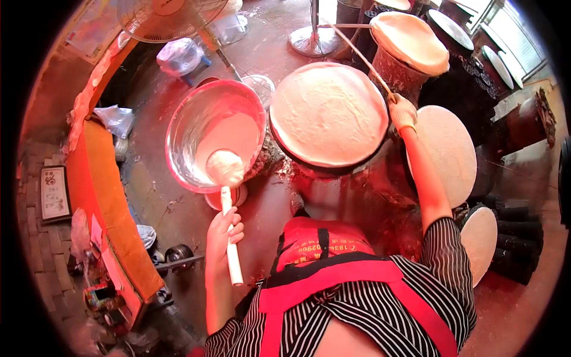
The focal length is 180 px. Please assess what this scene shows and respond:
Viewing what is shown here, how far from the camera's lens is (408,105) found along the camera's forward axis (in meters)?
0.403

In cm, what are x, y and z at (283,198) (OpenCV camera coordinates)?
(-10.3, 11.3, 138.9)

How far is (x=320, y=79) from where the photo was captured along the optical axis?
21.72 inches

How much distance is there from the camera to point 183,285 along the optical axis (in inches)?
58.06

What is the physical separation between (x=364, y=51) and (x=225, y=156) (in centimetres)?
120.4

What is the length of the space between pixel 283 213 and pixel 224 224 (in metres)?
1.079

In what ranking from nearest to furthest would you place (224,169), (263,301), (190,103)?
(263,301) → (224,169) → (190,103)

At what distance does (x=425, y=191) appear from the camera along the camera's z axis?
32.6 centimetres

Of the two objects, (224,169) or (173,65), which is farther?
(173,65)

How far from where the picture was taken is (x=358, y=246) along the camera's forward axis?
1.477 feet

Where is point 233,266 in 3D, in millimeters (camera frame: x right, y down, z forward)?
(-111, 147, 287)

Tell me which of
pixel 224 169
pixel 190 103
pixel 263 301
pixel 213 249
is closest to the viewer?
pixel 263 301

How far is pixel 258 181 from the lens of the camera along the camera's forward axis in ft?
4.601

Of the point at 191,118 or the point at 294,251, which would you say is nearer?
the point at 294,251

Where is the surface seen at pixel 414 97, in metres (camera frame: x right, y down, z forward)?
(0.761, -0.554, 0.910)

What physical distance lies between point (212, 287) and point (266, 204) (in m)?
1.125

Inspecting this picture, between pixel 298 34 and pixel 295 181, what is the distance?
153.3 cm

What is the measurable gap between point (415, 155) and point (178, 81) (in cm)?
233.7

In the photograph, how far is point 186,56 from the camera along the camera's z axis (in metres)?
1.199

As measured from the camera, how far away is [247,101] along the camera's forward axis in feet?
2.494

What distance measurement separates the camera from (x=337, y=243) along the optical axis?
0.459 m

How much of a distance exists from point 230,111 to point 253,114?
16.5 cm

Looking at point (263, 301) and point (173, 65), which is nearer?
point (263, 301)
